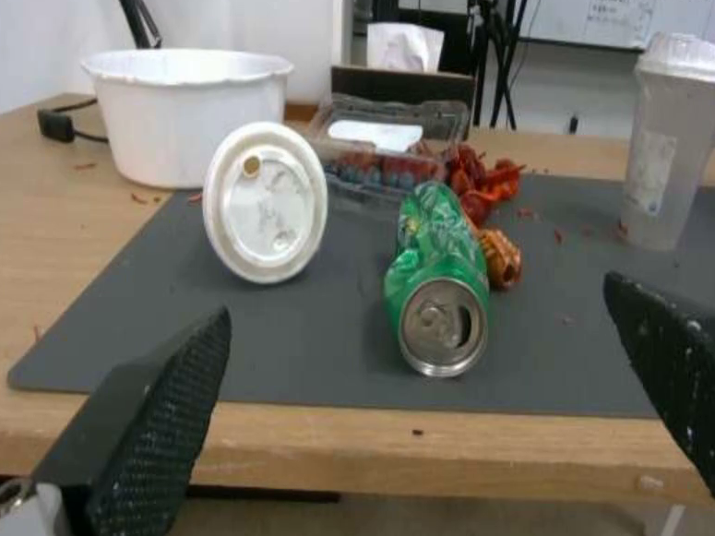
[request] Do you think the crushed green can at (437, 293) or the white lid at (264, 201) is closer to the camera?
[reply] the crushed green can
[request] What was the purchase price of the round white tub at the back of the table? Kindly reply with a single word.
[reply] Unknown
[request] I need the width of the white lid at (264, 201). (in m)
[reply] about 0.091 m
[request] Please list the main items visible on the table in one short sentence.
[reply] The table holds a white tub, a round white lid, a crushed green can, a clear plastic container, a translucent cup and some reddish-orange scraps.
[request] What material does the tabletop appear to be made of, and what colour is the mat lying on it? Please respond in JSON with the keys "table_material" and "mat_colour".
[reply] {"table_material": "wood", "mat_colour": "dark grey"}
